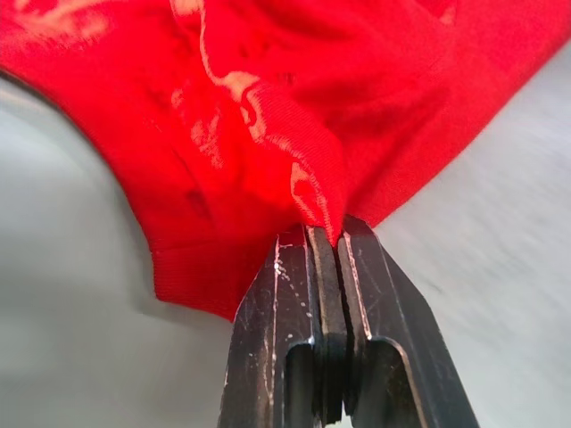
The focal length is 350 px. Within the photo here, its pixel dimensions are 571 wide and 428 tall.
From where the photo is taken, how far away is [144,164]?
0.104 metres

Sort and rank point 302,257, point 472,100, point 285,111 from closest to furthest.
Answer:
point 302,257, point 285,111, point 472,100

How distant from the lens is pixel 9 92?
0.363ft

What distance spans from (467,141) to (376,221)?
49 mm

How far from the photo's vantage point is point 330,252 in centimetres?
7.2

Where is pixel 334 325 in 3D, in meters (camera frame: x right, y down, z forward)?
(0.008, 0.020, 0.060)

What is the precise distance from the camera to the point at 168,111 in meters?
0.110

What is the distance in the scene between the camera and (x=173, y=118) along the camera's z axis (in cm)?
10.9

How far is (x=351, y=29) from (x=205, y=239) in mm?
82

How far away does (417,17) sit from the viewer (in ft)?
0.402

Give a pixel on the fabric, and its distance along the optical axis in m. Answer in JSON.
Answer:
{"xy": [304, 170], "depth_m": 0.083}

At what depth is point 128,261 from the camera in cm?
10.7

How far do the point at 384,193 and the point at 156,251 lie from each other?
6.9 centimetres

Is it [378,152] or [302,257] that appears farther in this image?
[378,152]

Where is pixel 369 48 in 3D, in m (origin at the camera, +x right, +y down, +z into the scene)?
(0.027, -0.053, 0.113)

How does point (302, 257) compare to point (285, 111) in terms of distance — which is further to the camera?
point (285, 111)

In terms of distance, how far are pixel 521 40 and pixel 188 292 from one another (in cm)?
15.6

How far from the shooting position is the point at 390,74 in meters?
0.114
